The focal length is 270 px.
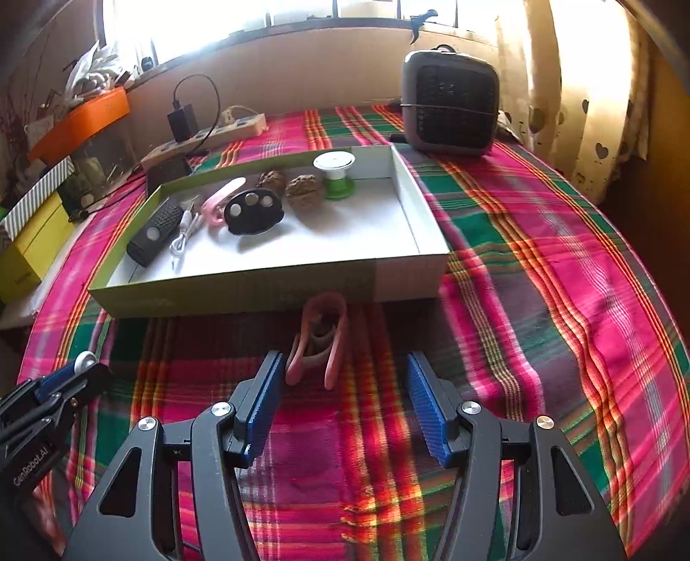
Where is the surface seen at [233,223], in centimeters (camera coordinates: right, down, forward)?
(-8.3, -5.0, 18.4)

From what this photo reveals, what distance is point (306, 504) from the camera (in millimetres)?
86

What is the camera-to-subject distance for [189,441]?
63mm

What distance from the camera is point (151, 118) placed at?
0.40m

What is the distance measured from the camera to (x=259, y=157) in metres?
0.30

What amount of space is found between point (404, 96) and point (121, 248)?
1.068 ft

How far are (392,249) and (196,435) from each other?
15.4cm

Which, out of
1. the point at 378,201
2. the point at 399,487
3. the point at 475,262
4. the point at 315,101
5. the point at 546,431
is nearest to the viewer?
the point at 546,431

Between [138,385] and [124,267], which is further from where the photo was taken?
[124,267]

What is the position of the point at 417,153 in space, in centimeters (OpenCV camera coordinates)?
(8.9, -16.3, 27.9)

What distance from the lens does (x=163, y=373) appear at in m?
0.13

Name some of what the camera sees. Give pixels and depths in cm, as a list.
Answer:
- shallow green-sided box [242,294]: 13.4 cm

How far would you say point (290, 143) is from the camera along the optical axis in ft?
1.06

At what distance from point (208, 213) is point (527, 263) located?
255 mm

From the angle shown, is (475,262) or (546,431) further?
(475,262)

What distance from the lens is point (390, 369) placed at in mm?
125

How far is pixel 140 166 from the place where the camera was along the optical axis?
41.3 cm

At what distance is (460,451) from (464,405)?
0.02 metres
